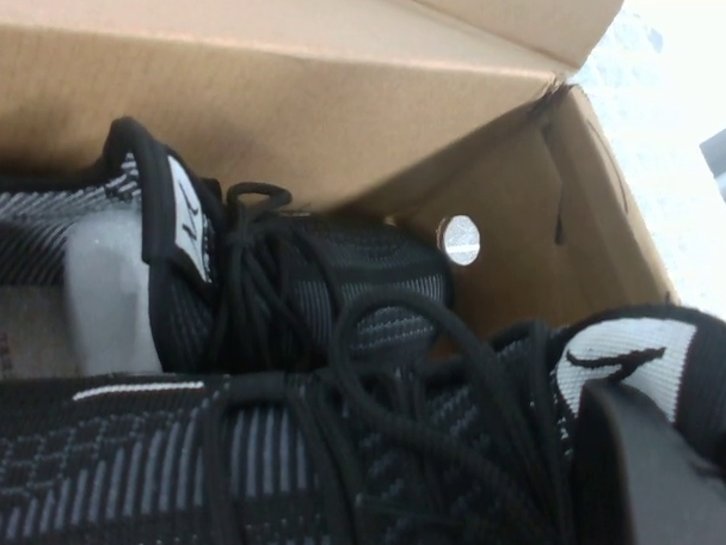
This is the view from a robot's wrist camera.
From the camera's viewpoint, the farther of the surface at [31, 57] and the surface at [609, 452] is the surface at [31, 57].
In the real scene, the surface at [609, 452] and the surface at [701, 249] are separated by 48.4 cm, point to point.
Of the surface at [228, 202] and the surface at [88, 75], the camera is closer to the surface at [88, 75].
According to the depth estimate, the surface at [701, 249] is 52.1 cm from the camera.
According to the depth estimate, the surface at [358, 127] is 26.9 cm from the camera.
